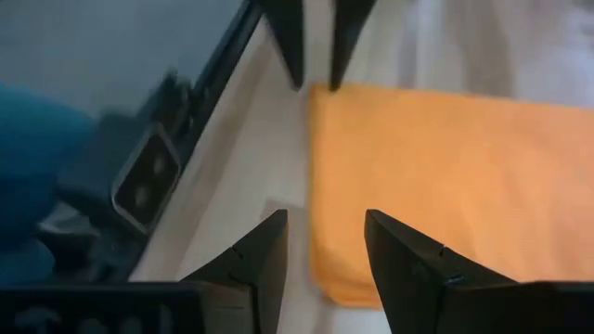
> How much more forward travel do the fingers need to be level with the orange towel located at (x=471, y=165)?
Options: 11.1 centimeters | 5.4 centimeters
11.1 centimeters
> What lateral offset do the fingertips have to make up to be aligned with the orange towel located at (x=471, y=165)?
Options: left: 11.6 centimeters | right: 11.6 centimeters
right: 11.6 centimeters
